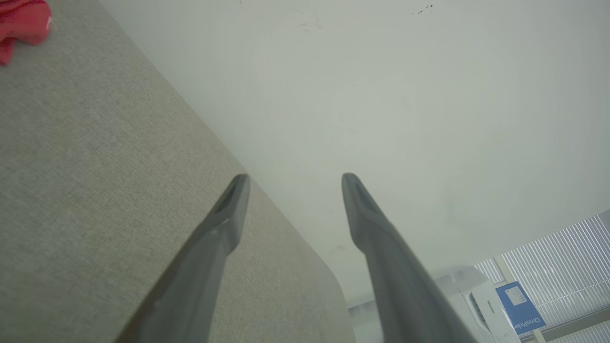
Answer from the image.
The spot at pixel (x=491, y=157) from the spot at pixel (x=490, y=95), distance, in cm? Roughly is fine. It comes to 24 cm.
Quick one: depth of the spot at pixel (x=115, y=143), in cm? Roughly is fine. It's 22 cm away.
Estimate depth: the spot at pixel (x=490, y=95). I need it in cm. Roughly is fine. It's about 65 cm away.
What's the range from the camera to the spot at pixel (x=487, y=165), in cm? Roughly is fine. The camera is 79 cm from the spot at pixel (x=487, y=165).
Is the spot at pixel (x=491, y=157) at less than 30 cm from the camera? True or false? False
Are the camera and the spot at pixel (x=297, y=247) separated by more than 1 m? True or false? False
